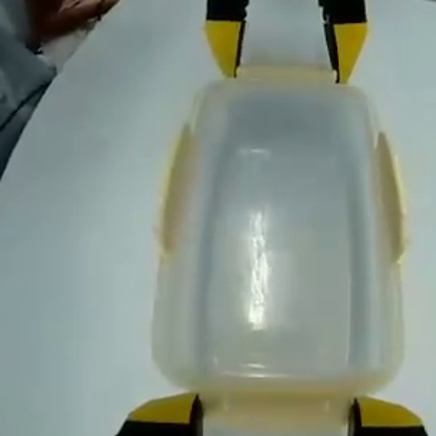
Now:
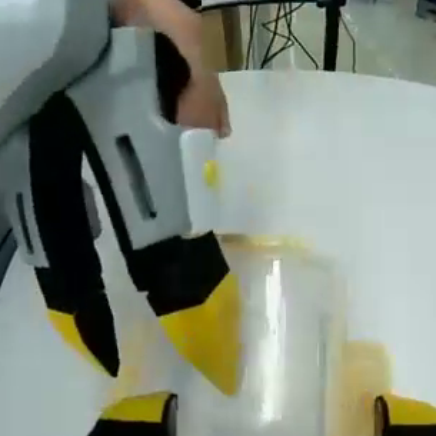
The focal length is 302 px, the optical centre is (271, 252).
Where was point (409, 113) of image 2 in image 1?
[419, 22]
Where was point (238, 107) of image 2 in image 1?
[250, 0]
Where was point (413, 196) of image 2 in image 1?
[422, 86]
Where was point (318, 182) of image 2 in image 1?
hidden
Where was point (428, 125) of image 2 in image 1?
out of view
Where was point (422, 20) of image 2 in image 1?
out of view
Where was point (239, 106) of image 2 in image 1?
out of view
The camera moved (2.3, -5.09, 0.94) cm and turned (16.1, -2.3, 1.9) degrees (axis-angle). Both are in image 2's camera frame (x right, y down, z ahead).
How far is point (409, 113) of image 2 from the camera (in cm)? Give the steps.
Same point in image 1: (419, 22)
Lens distortion: too large to triangulate
Depth ≈ 40.4 cm
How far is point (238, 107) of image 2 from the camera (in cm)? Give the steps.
Same point in image 1: (250, 0)
Lens distortion: too large to triangulate
Depth ≈ 41.0 cm
